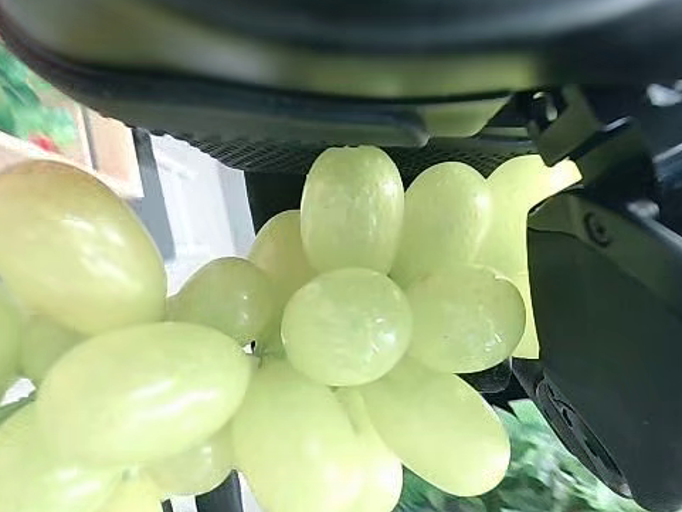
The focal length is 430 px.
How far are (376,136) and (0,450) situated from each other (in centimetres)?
8.3

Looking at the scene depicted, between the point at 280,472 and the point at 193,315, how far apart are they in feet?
0.115

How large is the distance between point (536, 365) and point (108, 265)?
85 mm

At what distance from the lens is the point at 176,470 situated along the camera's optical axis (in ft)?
0.285

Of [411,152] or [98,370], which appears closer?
[98,370]

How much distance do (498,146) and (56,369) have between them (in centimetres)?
9.7

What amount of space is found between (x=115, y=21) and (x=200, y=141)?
0.107 feet

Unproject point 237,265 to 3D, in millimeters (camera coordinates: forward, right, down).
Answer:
(93, -21, 2)

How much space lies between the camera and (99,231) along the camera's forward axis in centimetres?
7.7

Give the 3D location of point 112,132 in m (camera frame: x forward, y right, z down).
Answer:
(0.663, -0.321, -0.172)

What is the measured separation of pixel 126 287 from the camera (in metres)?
0.079

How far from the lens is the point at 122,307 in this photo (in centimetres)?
8.0

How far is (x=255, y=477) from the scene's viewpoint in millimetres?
80

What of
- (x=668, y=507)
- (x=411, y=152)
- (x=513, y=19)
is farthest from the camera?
(x=411, y=152)

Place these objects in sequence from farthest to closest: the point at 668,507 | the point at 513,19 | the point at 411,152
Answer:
the point at 411,152
the point at 668,507
the point at 513,19

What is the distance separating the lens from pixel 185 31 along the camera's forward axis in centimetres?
4.7

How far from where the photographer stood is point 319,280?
0.263ft

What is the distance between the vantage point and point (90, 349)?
7.4cm

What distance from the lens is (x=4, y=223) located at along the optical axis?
0.072 m

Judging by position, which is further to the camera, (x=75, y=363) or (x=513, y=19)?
(x=75, y=363)

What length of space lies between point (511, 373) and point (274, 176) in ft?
0.272

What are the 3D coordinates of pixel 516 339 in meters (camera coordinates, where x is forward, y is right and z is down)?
(0.081, 0.034, 0.016)

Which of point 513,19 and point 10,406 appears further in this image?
point 10,406
